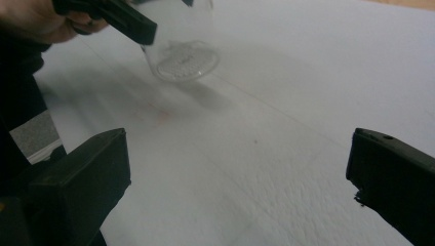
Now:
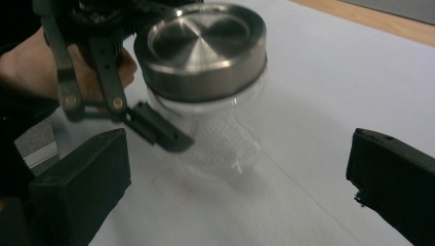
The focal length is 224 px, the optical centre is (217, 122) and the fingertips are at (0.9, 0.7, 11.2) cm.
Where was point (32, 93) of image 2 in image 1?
[23, 32]
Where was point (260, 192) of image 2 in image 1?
[225, 106]
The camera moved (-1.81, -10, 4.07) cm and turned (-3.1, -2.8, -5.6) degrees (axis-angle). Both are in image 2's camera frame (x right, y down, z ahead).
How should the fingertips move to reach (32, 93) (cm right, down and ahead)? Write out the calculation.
In image 1: (23, 32)
Lens distortion: small
Corrected for the turn = (23, 32) rotated by (3.1, 2.8, 5.6) degrees = (47, 4)
Shift in y = 4 − 93 = -89 px
Pixels from centre = 4 − 122 = -118 px
Depth = (focal length × move down − pixels from centre × move ahead) ÷ shift = (224 × (-10) − (-118) × 4.07) ÷ (-89) = (-2240 − (-480.26)) ÷ (-89) = -1759.74 ÷ (-89) = 19.8 cm
Right of the camera ≈ -16.5 cm
Down from the camera ≈ -2.6 cm
Offset = (right, down, depth) − fingertips = (-16.5, -2.6, 19.8) − (0.9, 0.7, 11.2) = (-17.4, -3.3, 8.6) cm
Would the fingertips close on that exact spot? no
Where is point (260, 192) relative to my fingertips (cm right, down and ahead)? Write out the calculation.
In image 1: (225, 106)
Lens distortion: small
Corrected for the turn = (225, 106) rotated by (3.1, 2.8, 5.6) degrees = (238, 95)
Shift in y = 95 − 192 = -97 px
Pixels from centre = 95 − 122 = -27 px
Depth = (focal length × move down − pixels from centre × move ahead) ÷ shift = (224 × (-10) − (-27) × 4.07) ÷ (-97) = (-2240 − (-109.89)) ÷ (-97) = -2130.11 ÷ (-97) = 22.0 cm
Right of the camera = (x − centre x) × depth ÷ focal length = (260 − 217) × 22.0 ÷ 224 = 4.2 cm
Down from the camera = (y − centre y) × depth ÷ focal length = (192 − 122) × 22.0 ÷ 224 = 6.9 cm
Offset = (right, down, depth) − fingertips = (4.2, 6.9, 22.0) − (0.9, 0.7, 11.2) = (3.3, 6.2, 10.8) cm
Would the fingertips close on that exact spot? no
